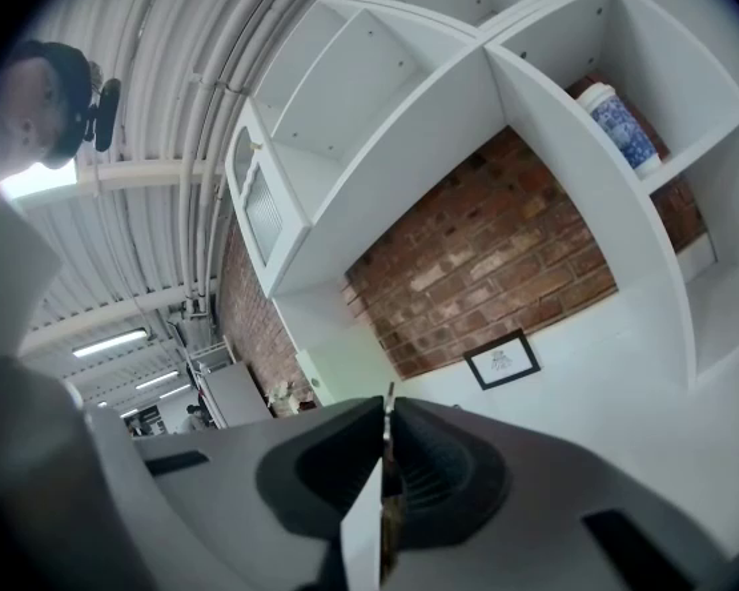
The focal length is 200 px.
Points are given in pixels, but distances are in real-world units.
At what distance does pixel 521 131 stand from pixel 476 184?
0.179 metres

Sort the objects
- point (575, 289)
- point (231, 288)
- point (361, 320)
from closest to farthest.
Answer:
point (575, 289)
point (361, 320)
point (231, 288)

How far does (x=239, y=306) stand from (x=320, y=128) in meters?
1.957

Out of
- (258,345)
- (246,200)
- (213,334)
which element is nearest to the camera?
(246,200)

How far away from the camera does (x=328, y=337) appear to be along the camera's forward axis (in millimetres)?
614

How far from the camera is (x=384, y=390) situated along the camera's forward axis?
56.0 centimetres

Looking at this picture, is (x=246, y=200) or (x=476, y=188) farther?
(x=246, y=200)

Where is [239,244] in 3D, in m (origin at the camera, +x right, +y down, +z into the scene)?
(-1.126, -0.436, 1.572)

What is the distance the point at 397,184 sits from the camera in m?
0.378

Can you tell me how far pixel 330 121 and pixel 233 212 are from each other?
5.289ft

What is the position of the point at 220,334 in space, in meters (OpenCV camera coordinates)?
(-2.610, 0.667, 3.107)

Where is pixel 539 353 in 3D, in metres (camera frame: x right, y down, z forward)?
(0.378, 0.132, 0.346)

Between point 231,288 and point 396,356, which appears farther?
point 231,288

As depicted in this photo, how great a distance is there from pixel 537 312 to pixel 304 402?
3.847ft

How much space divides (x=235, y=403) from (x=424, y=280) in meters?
2.402

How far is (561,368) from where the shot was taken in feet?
1.036

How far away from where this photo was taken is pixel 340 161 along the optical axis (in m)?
0.584

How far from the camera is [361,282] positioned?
0.751 meters

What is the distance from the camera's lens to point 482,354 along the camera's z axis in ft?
1.366

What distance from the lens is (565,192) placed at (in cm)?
30.1

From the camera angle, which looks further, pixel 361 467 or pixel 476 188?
pixel 476 188

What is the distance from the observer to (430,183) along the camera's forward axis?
423mm

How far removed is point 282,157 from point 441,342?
2.233ft
